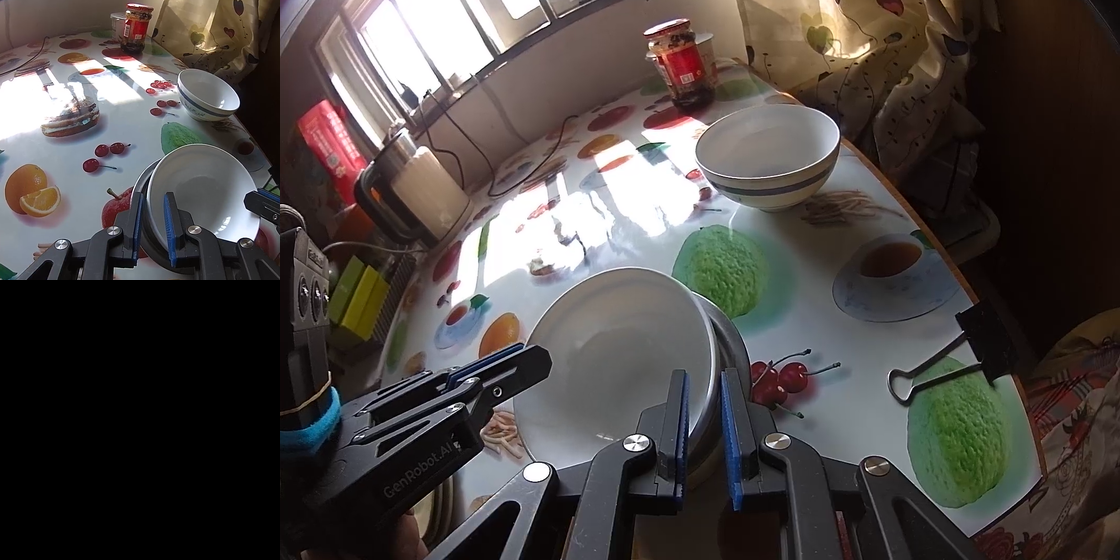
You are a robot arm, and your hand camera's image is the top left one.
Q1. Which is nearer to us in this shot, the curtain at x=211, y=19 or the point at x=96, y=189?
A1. The point at x=96, y=189.

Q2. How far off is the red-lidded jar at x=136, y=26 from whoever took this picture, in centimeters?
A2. 35.4 cm.

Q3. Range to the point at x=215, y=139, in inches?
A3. 10.6 in.

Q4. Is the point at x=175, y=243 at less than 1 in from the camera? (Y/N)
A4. N.

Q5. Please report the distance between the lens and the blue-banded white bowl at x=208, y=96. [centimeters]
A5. 29.1 cm.

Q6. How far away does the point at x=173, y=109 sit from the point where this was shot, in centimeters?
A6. 29.3 cm.

